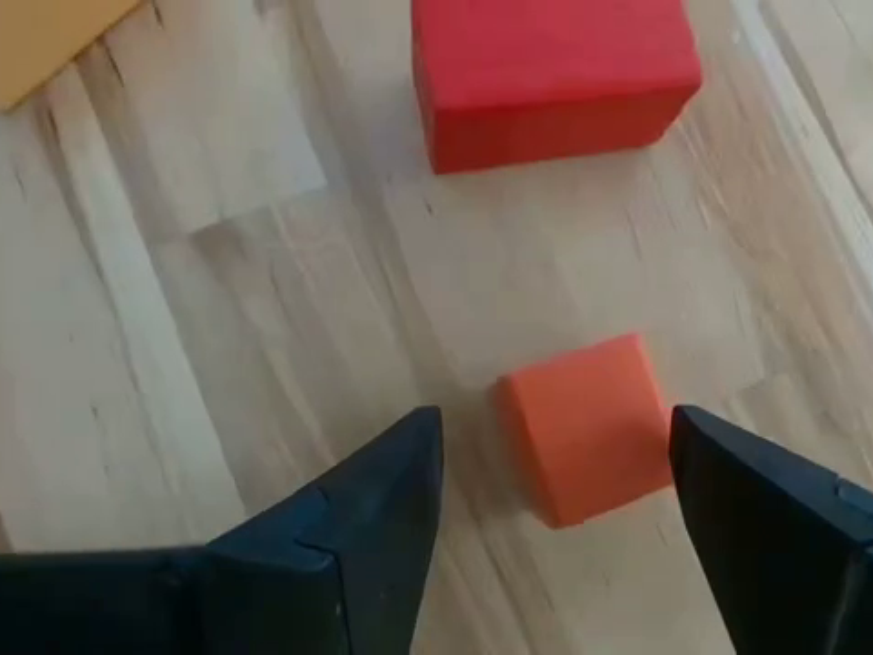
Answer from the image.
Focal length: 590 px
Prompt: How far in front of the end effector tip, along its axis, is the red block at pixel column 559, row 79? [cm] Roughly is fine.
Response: 4 cm

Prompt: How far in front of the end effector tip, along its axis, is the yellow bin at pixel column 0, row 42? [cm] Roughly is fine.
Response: 4 cm

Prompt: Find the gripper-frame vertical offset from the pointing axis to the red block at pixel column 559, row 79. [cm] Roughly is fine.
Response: up by 6 cm

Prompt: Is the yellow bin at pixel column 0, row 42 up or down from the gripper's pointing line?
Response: up

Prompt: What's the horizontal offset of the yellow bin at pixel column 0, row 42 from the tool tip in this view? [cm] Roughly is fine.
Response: left by 12 cm

